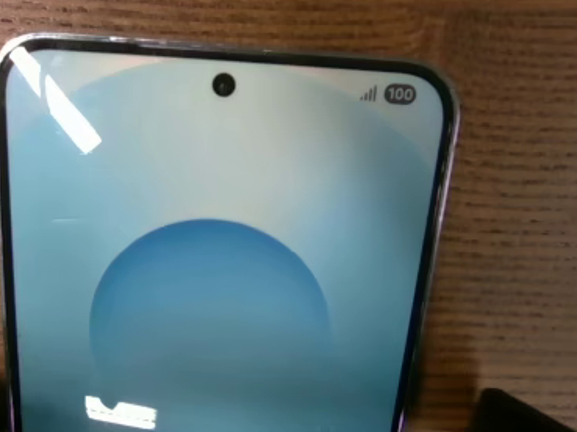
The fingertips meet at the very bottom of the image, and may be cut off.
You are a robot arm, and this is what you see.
Aiming the tool tip at the phone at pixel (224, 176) without moving forward requires 0.2 centimetres left and 4.4 centimetres up.
